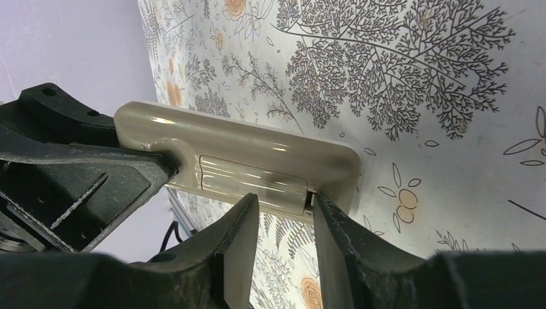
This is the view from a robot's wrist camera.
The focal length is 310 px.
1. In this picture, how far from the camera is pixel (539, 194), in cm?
8.8 cm
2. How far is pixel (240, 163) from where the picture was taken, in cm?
15.5 cm
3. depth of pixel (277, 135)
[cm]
15.0 cm
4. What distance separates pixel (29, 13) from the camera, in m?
0.538 m
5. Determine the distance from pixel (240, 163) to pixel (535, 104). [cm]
11.6 cm
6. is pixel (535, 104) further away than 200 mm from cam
no
